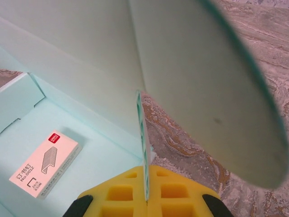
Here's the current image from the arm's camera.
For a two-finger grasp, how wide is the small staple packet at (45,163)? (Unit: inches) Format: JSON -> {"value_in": 1.3}
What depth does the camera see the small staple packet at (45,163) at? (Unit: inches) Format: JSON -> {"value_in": 6.2}
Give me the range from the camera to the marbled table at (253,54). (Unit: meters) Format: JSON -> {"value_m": 0.272}
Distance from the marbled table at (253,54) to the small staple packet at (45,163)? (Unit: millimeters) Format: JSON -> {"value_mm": 312}
